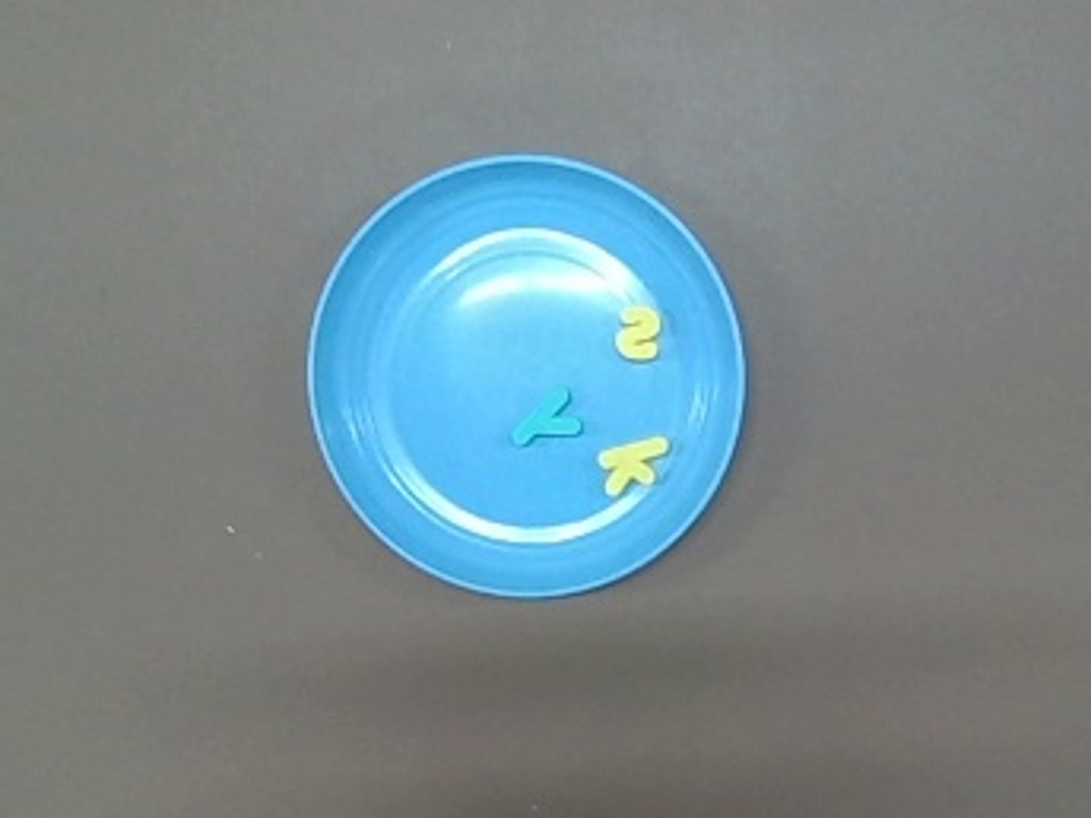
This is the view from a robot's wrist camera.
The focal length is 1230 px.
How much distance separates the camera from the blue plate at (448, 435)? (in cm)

Approx. 57.5 centimetres.

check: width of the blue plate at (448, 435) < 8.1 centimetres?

No.

